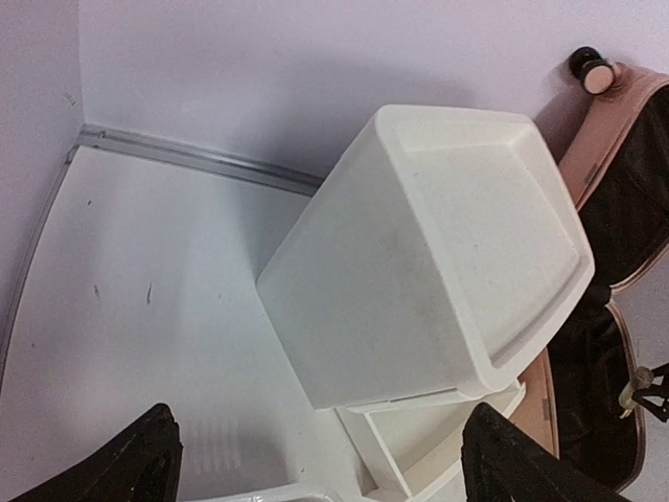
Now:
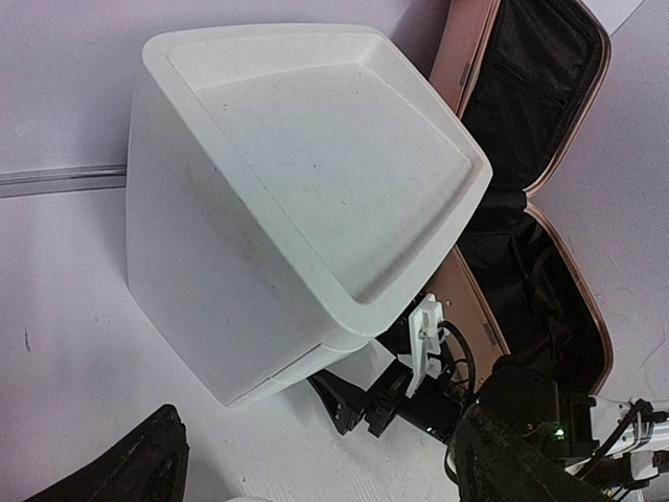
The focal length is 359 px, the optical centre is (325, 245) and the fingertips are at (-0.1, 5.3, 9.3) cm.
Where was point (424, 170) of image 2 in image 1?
[545, 262]
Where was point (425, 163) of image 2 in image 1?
[547, 255]
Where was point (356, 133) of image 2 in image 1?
[503, 217]
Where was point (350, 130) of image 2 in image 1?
[499, 213]
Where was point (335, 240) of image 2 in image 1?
[480, 310]
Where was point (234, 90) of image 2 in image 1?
[424, 160]
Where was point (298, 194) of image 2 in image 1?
[462, 267]
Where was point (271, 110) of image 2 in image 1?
[448, 186]
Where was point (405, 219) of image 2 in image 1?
[527, 303]
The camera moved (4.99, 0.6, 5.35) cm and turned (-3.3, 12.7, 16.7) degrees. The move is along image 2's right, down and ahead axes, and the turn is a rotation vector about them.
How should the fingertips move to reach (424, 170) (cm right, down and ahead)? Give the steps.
Same point in image 1: (545, 262)
Lens distortion: too large to triangulate
Depth ≈ 26.7 cm
Right of the camera ≈ 7.7 cm
Down from the camera ≈ -5.8 cm
Offset = (right, down, depth) − fingertips = (7.7, -5.8, 26.7) − (-0.1, 5.3, 9.3) = (7.8, -11.1, 17.4) cm
Between the fingers? no
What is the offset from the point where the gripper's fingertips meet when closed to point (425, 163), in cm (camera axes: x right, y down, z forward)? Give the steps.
Same point in image 1: (547, 255)
Lens distortion: too large to triangulate
Depth ≈ 27.6 cm
Right of the camera ≈ 8.1 cm
Down from the camera ≈ -6.6 cm
Offset = (right, down, depth) − fingertips = (8.1, -6.6, 27.6) − (-0.1, 5.3, 9.3) = (8.2, -11.9, 18.3) cm
Between the fingers? no
